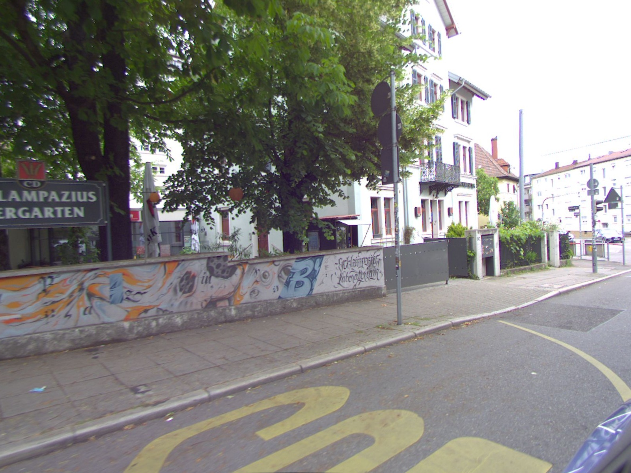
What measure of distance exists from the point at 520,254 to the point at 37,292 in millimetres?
15987

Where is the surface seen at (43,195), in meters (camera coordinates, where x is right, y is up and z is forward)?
(-3.78, 0.55, 5.25)

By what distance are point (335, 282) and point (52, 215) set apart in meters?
5.42

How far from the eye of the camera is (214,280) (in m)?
6.64

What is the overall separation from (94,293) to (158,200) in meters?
4.04

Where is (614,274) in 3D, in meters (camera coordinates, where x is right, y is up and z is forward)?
(11.02, -1.34, 15.03)

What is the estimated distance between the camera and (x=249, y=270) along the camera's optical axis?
7.12 m

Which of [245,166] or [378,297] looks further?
[245,166]

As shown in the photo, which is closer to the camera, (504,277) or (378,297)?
(378,297)

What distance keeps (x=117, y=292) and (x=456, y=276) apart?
11.0 meters

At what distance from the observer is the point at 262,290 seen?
7.25 meters

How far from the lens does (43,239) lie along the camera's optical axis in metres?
19.7

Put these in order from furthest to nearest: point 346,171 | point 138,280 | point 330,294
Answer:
point 346,171 > point 330,294 > point 138,280

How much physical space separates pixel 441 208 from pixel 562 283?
11.3 metres

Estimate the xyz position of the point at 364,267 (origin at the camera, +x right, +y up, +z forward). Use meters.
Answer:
(1.15, -0.71, 9.29)

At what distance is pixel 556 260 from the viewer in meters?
18.8

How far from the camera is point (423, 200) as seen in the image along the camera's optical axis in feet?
70.6

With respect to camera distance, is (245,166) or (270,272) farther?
(245,166)

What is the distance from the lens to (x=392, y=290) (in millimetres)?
10574

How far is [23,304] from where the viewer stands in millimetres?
4815

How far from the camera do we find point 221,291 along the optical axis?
22.0ft

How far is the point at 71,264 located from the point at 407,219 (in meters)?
16.2

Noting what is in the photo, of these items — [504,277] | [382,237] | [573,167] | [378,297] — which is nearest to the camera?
[378,297]
